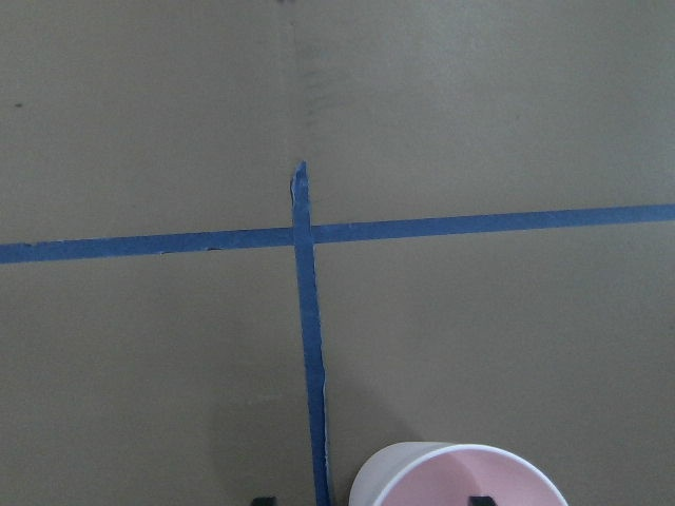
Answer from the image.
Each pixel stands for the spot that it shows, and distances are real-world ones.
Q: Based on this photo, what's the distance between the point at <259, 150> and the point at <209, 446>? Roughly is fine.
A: 15 cm.
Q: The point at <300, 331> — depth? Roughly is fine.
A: 25 cm.
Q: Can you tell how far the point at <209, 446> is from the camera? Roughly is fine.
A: 23 cm.
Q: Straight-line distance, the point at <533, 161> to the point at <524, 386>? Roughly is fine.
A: 13 cm.
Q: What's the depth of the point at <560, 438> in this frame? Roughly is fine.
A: 25 cm.
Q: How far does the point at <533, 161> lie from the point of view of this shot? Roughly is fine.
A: 29 cm.
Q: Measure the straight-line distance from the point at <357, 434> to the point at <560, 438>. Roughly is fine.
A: 11 cm.
